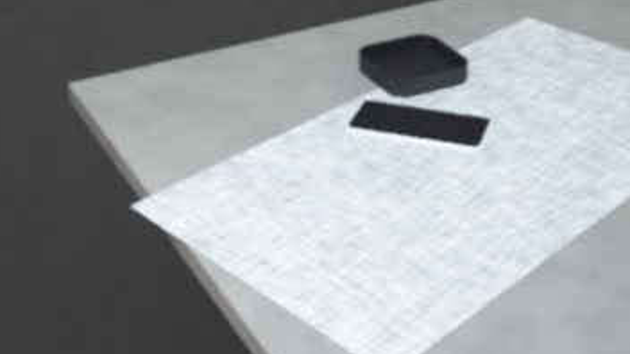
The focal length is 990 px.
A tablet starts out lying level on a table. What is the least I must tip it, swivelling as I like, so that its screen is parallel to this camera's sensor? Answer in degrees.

~58 deg

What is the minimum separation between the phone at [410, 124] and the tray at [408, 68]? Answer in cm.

~2.9 cm

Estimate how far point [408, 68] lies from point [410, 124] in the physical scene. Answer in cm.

~15.7 cm

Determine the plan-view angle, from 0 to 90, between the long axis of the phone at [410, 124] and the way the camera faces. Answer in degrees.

~69 deg

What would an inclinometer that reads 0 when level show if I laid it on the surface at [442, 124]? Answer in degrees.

~0 deg

